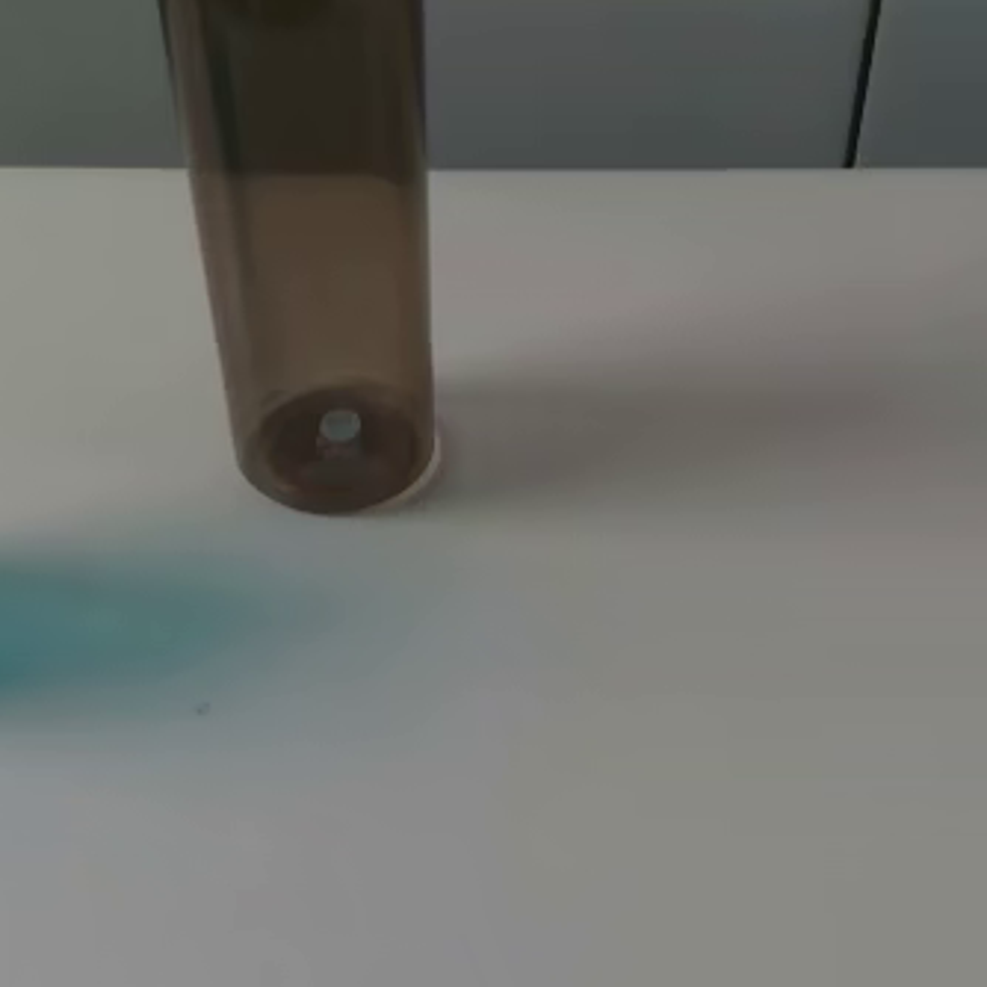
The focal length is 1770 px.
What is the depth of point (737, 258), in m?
0.618
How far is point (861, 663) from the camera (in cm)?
49.1
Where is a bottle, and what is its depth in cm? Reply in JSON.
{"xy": [299, 246], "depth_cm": 46.7}
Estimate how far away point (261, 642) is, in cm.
50.1
